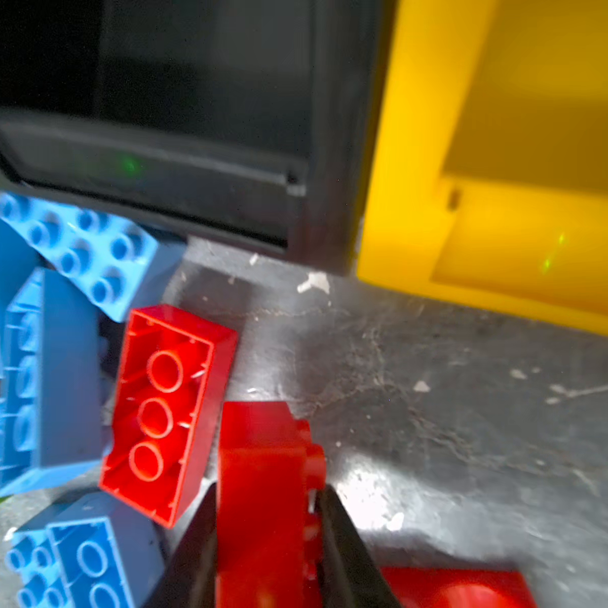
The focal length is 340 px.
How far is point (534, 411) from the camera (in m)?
0.099
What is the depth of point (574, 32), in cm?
8.5
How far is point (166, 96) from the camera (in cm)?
11.9
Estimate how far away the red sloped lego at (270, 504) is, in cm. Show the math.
Physical size ≈ 2.1 cm
Edges: (217, 504), (312, 505)
Size in pixels = √((312 − 217)² + (505 − 504)²) = 95 px
Distance from the camera = focal length × physical size / size in pixels = 340 × 2.1 / 95 = 7.5 cm
